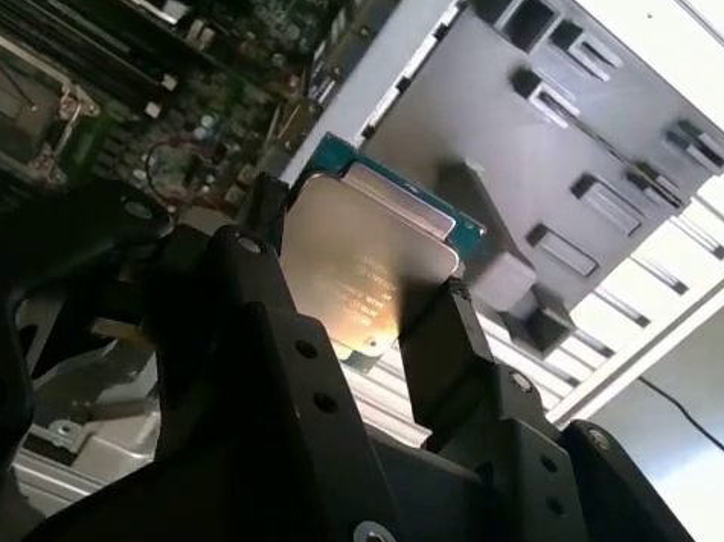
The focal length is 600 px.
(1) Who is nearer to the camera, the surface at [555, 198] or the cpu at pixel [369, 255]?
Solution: cpu at pixel [369, 255]
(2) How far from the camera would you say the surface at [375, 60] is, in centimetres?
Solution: 22.5
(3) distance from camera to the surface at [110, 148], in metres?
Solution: 0.384
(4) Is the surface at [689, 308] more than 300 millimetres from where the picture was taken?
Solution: Yes
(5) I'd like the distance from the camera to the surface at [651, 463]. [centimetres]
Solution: 61.4
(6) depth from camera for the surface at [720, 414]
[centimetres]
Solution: 65.1
